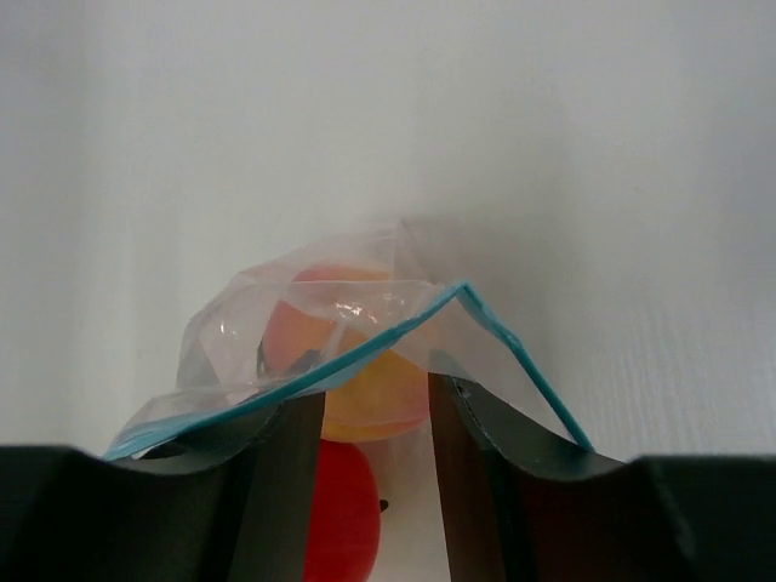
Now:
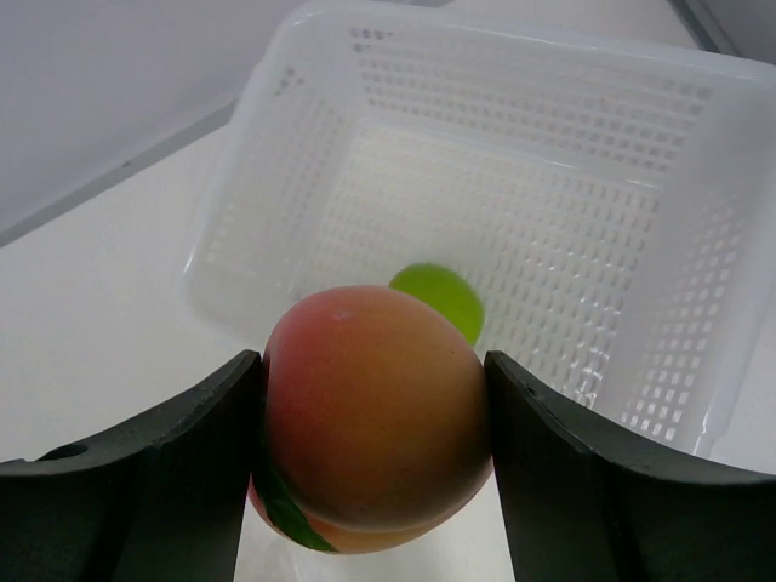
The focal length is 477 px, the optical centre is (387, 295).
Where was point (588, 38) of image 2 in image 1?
out of view
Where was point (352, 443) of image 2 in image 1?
moved
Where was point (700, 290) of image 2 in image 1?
out of view
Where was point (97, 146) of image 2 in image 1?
out of view
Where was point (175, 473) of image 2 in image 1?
on the gripper
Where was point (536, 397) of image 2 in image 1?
on the gripper
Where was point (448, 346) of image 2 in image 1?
moved
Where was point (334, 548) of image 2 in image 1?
moved
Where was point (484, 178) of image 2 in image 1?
out of view
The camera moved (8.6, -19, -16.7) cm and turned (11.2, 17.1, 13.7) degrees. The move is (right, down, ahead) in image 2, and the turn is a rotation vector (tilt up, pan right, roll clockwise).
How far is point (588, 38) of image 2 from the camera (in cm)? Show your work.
In image 1: out of view, so can't triangulate
Depth ≈ 28.7 cm
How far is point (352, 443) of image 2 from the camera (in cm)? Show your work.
In image 1: it moved, so can't triangulate
Depth ≈ 11.0 cm
